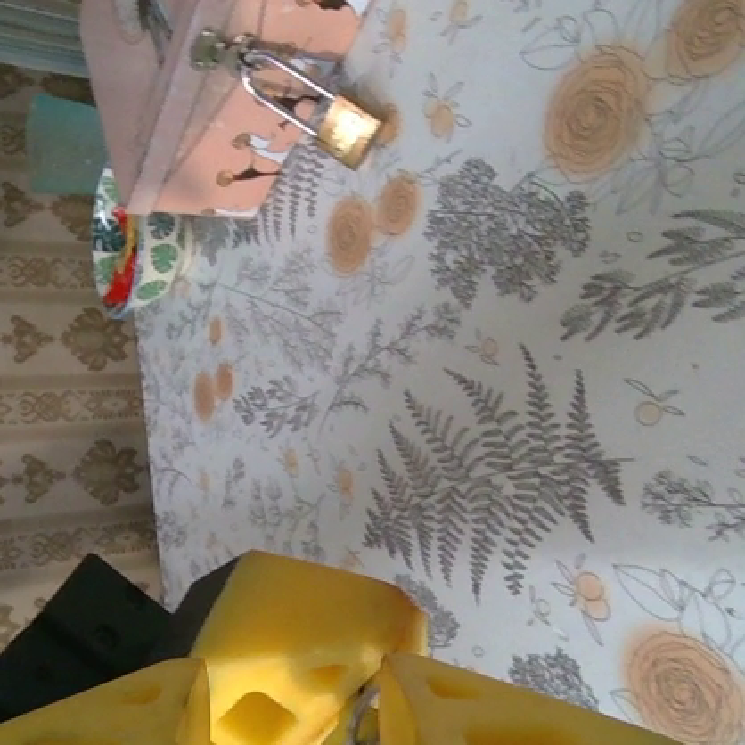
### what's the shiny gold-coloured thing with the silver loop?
a padlock

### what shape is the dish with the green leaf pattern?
round, like a bowl

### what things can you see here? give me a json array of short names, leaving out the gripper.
["pink box", "padlock", "leaf-patterned bowl", "floral tablecloth", "patterned curtain or wallpaper"]

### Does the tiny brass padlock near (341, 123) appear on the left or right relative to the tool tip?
Right

